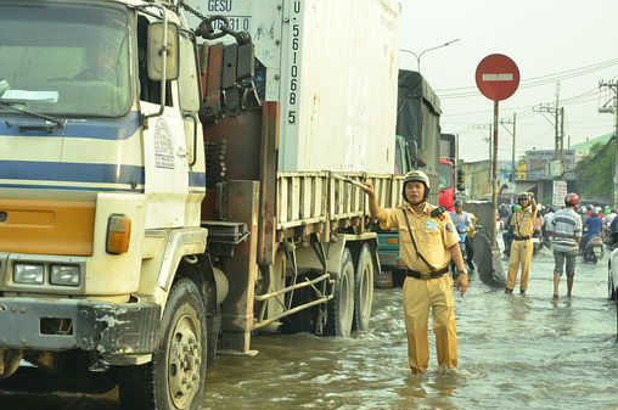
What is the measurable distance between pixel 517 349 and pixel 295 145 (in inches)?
144

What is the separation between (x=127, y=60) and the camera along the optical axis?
19.8 ft

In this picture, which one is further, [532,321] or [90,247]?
[532,321]

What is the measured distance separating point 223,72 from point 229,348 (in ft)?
6.76

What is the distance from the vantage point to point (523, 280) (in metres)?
18.3

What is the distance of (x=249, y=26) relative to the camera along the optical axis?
380 inches

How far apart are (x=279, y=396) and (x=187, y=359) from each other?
1.62 metres

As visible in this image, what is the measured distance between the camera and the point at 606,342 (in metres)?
12.3

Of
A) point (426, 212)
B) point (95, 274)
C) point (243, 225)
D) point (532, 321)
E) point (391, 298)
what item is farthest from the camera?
point (391, 298)

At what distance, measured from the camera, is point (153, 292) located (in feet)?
20.0

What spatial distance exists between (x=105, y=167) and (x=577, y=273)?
21.5 meters

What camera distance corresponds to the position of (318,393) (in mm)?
8379

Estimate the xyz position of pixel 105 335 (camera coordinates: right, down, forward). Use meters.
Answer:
(-1.09, 0.69, 5.59)

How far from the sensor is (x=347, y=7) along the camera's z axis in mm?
11352

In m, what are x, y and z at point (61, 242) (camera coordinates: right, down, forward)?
(-1.34, 0.20, 5.69)

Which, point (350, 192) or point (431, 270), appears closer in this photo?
point (431, 270)

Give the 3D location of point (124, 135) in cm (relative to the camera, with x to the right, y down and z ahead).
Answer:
(-103, -39, 585)

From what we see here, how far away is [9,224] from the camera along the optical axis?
571cm

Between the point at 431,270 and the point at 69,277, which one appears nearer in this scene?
the point at 69,277

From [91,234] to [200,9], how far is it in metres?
4.59

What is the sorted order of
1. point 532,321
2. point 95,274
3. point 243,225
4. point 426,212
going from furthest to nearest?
point 532,321 > point 426,212 > point 243,225 > point 95,274

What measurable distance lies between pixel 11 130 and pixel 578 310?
474 inches

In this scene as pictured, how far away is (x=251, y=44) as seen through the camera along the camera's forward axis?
712cm
